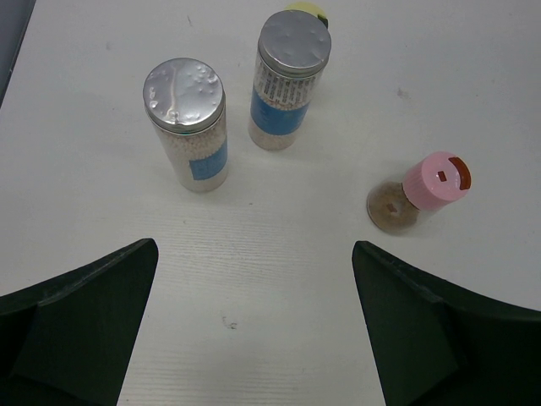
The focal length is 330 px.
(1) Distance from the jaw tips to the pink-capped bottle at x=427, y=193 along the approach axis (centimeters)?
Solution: Something like 10.9cm.
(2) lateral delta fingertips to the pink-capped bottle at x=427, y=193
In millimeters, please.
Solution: Approximately 143mm to the right.
